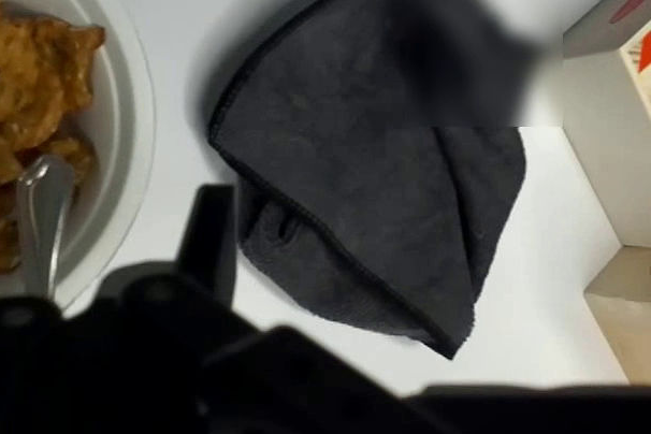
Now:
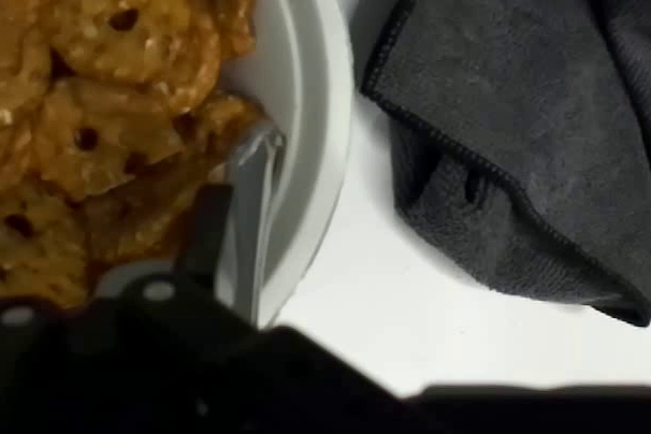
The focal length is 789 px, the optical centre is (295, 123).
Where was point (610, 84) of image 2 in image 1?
[429, 151]
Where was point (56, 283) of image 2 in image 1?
out of view
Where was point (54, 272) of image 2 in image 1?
out of view
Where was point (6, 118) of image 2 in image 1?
out of view
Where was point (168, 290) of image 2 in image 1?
on the gripper
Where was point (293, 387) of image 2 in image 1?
on the gripper
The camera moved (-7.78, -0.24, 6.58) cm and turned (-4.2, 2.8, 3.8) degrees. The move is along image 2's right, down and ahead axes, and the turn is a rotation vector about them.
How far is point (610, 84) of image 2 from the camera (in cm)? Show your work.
Same point in image 1: (429, 151)
Lens distortion: small
With the camera's turn undone = (429, 151) rotated by (4.2, -2.8, -3.8) degrees = (389, 86)
Parallax in x = 389 - 610 = -221 px
Pixels from centre = 389 - 295 = 94 px
Depth = (focal length * move right - pixels from centre * move ahead) / parallax = (789 * (-7.78) - 94 * 6.58) / (-221) = (-6138.42 - 618.52) / (-221) = -6756.94 / (-221) = 30.6 cm
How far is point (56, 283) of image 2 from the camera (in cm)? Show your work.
Same point in image 1: out of view, so can't triangulate
Depth ≈ 18.7 cm
